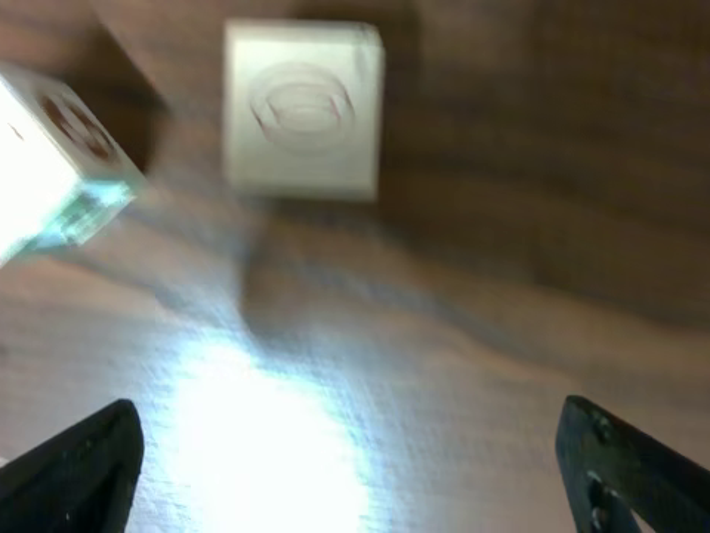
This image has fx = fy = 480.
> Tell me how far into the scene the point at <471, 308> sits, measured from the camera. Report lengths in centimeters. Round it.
13 centimeters
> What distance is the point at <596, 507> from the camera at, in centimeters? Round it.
8 centimeters
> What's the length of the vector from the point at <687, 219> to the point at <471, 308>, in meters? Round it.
0.06 meters
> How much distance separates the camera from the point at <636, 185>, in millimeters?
123 millimeters
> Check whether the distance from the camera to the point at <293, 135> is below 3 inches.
No
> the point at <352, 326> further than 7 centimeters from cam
Yes
